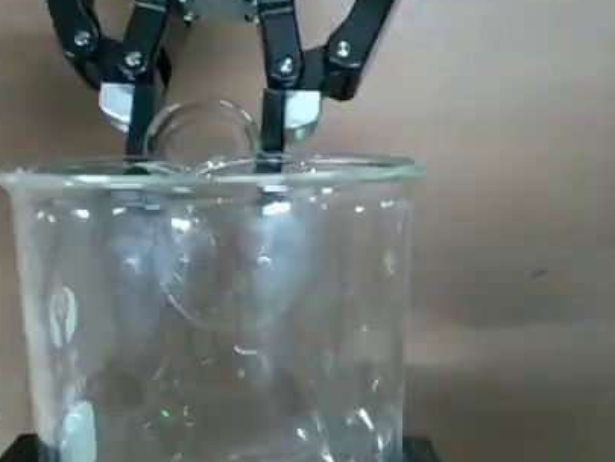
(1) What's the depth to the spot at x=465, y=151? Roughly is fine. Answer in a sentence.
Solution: In this image, the depth of the spot at x=465, y=151 is roughly 37 cm.
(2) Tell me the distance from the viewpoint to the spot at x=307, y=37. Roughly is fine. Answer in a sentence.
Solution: Measured from the camera, the spot at x=307, y=37 is 37 cm away.
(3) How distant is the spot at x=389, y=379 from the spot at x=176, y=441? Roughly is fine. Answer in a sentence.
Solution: The distance from the spot at x=176, y=441 to the spot at x=389, y=379 is 9 cm.
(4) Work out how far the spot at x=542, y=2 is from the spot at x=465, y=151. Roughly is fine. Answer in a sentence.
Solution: Going straight from the spot at x=542, y=2 to the spot at x=465, y=151 covers 12 cm.
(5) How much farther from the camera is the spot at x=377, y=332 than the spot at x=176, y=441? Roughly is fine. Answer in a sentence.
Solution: Along the depth axis, the spot at x=377, y=332 lies beyond the spot at x=176, y=441 by 4 cm.
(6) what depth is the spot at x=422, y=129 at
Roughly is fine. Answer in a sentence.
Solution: Judging by eye, the spot at x=422, y=129 is 37 cm from the camera.
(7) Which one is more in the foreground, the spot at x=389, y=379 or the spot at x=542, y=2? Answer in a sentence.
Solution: Between the spot at x=389, y=379 and the spot at x=542, y=2, the one that comes first in depth is the spot at x=389, y=379.
